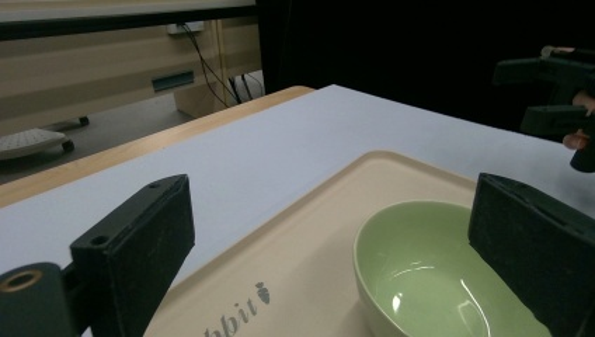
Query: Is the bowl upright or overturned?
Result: The bowl is upright.
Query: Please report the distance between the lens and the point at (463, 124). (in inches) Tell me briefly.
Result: From where the picture was taken, the point at (463, 124) is about 19.9 inches away.
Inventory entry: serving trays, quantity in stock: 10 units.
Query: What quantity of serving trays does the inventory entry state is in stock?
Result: The inventory entry states that 10 units are in stock.
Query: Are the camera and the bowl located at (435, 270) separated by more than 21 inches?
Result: no
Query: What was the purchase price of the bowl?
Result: The purchase price of the bowl cannot be determined from the photo.
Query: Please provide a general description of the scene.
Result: A light-coloured tray holding a green bowl rests on a white surface with a wooden edge. Dark gripper jaws appear on the left and right of the view, and another dark mechanical device is visible at the upper right. Cables and a beige panel can be seen in the background.
